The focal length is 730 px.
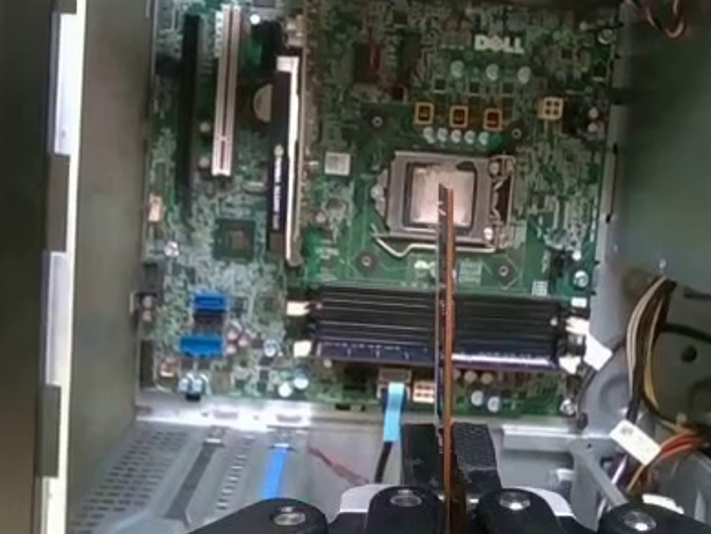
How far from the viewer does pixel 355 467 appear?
0.426 metres

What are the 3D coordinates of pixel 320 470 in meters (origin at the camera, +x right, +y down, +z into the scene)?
(-0.020, 0.118, 0.429)

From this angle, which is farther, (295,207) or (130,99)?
(130,99)

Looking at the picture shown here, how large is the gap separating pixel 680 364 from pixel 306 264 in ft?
0.731

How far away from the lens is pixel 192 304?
395 millimetres

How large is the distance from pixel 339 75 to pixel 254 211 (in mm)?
85

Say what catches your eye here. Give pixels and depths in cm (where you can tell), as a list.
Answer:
- processor socket [470,189]: 38.3 cm
- ram [446,311]

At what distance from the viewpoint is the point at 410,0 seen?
376mm

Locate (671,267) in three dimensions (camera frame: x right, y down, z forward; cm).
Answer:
(14.1, 0.0, 31.6)

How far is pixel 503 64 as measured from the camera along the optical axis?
37.8 centimetres

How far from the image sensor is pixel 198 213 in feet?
1.277

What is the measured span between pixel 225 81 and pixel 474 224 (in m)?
0.149

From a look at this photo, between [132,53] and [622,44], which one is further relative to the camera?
[622,44]

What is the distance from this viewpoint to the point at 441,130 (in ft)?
1.232

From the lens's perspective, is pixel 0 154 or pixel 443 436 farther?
pixel 0 154

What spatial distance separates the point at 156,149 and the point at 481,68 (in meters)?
0.178

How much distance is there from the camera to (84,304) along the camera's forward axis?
1.051 feet

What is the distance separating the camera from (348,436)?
1.394ft
